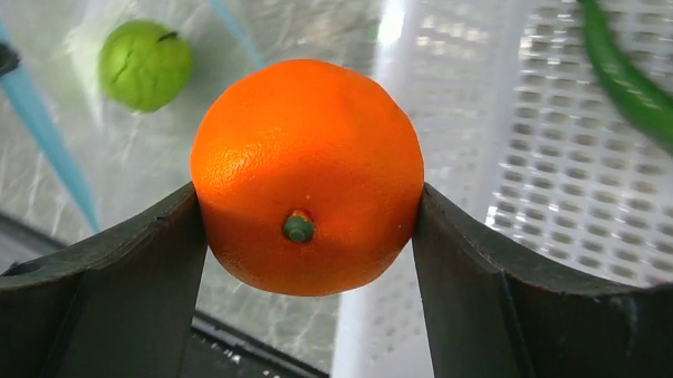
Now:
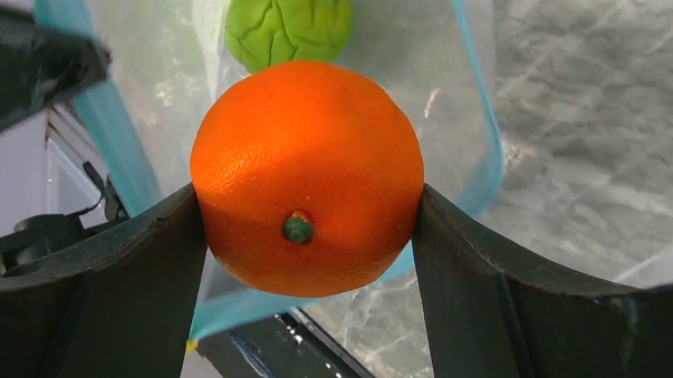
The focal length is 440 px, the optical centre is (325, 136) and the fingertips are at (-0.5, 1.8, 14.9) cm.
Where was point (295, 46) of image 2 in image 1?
[154, 76]
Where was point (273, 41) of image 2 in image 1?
[139, 76]
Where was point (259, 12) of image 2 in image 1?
[124, 57]
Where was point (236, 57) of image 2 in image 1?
[112, 95]
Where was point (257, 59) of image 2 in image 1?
[129, 93]
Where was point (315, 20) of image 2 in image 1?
[163, 57]
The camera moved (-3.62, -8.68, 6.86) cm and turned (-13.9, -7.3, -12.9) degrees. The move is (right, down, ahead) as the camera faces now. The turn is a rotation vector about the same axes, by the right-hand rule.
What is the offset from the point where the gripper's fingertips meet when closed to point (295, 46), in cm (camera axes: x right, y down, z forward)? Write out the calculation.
Same point in image 1: (154, 76)
Lens distortion: small
Without the rotation = (154, 76) rotated by (13.9, 7.3, 12.9) degrees = (236, -66)
Disparity in y = -66 - 46 = -112 px
Pixels from centre = -66 - 136 = -202 px
Depth = (focal length × move down - pixels from centre × move ahead) / disparity = (440 × (-8.68) - (-202) × 6.86) / (-112) = (-3819.2 - (-1385.72)) / (-112) = -2433.48 / (-112) = 21.7 cm
Right of the camera = (x - centre x) × depth / focal length = (295 - 325) × 21.7 / 440 = -1.5 cm
Down from the camera = (y - centre y) × depth / focal length = (46 - 136) × 21.7 / 440 = -4.4 cm
Offset = (right, down, depth) - fingertips = (-1.5, -4.4, 21.7) - (-0.5, 1.8, 14.9) = (-1.0, -6.2, 6.8) cm
Is that point where the fingertips would close? no
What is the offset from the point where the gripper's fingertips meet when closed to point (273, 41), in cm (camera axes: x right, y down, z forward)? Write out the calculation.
Same point in image 1: (139, 76)
Lens distortion: small
Without the rotation = (139, 76) rotated by (13.9, 7.3, 12.9) degrees = (221, -69)
Disparity in y = -69 - 41 = -110 px
Pixels from centre = -69 - 136 = -205 px
Depth = (focal length × move down - pixels from centre × move ahead) / disparity = (440 × (-8.68) - (-205) × 6.86) / (-110) = (-3819.2 - (-1406.3)) / (-110) = -2412.9 / (-110) = 21.9 cm
Right of the camera = (x - centre x) × depth / focal length = (273 - 325) × 21.9 / 440 = -2.6 cm
Down from the camera = (y - centre y) × depth / focal length = (41 - 136) × 21.9 / 440 = -4.7 cm
Offset = (right, down, depth) - fingertips = (-2.6, -4.7, 21.9) - (-0.5, 1.8, 14.9) = (-2.1, -6.5, 7.0) cm
Is that point where the fingertips would close? no
